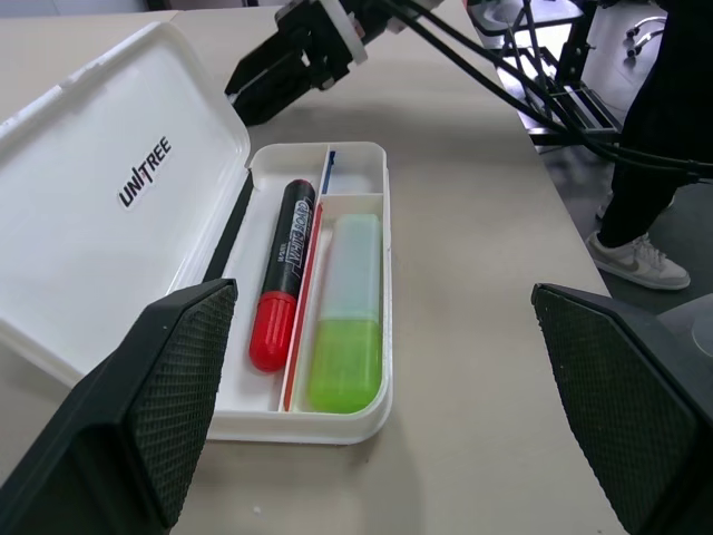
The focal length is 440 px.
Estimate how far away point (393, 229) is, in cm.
23.9
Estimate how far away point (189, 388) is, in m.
0.075
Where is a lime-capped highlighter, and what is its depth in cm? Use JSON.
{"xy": [348, 328], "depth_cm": 16.4}
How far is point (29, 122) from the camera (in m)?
0.130
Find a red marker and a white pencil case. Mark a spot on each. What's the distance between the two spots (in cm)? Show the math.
Red marker: pixel (284, 273), depth ≈ 18.8 cm
White pencil case: pixel (135, 213), depth ≈ 16.7 cm
Gap in the image plane ≈ 5.9 cm
Depth gap = 18.8 - 16.7 = 2.1 cm
Straight-line distance = sqrt(gap in the image plane^2 + depth gap^2) = sqrt(5.9^2 + 2.1^2) = 6.3 cm
